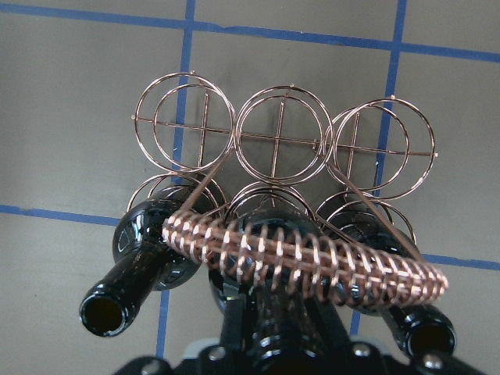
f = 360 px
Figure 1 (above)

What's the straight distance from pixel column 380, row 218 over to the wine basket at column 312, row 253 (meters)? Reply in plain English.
It's about 0.201 metres.
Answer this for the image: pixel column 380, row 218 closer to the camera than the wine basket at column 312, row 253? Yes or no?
No
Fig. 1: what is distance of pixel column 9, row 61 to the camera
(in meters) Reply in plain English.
Roughly 0.424 metres from the viewpoint.
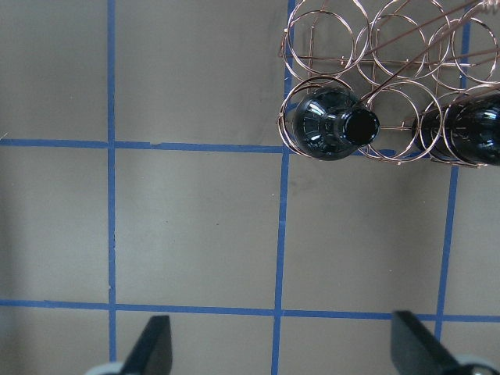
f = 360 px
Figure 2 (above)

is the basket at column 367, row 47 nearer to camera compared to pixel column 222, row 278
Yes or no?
Yes
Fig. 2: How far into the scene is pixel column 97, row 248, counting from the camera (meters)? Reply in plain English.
I'd say 0.525 metres.
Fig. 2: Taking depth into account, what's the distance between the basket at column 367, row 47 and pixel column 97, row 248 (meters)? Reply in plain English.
About 0.460 metres, straight-line.
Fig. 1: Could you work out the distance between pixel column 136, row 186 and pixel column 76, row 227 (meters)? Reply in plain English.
About 0.093 metres.
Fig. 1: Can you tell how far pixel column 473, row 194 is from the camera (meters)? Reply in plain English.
Looks like 0.423 metres.
